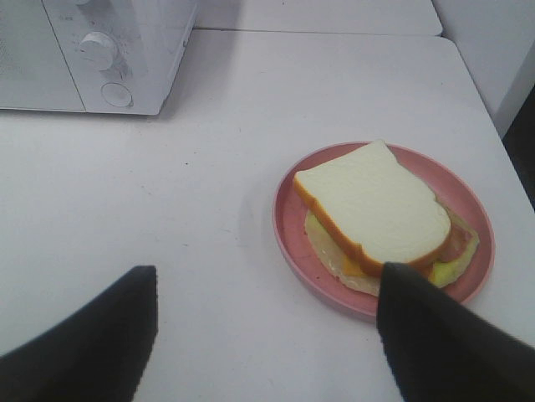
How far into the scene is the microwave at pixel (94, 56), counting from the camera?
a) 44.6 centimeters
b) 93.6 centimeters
a) 44.6 centimeters
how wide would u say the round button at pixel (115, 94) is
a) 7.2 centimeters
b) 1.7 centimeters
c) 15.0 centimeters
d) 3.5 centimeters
d) 3.5 centimeters
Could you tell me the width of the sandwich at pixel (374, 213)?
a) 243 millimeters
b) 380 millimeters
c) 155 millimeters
c) 155 millimeters
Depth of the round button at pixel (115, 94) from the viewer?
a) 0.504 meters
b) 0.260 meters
a) 0.504 meters
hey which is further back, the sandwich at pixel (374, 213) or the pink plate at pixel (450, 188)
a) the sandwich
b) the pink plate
b) the pink plate
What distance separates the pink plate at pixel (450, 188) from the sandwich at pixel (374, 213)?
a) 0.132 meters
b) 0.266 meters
a) 0.132 meters
